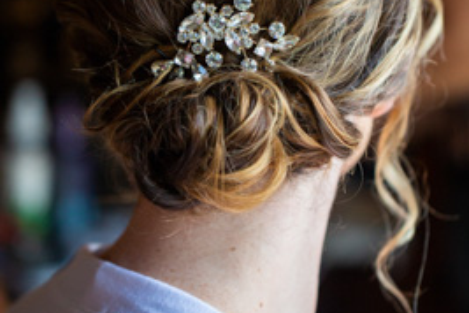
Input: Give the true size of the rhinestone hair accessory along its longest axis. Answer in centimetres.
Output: 7.6 cm
